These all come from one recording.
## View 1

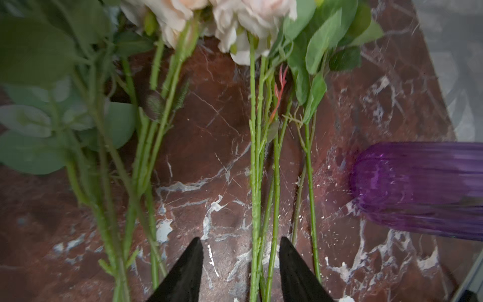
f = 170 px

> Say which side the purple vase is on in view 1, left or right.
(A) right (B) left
(A) right
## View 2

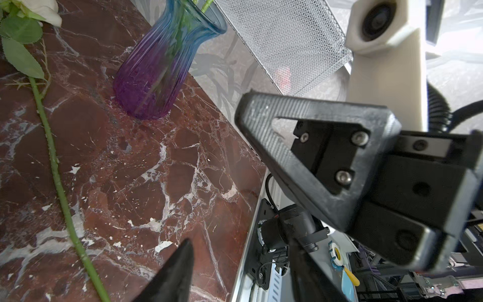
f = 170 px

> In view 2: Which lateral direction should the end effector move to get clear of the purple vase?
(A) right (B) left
(A) right
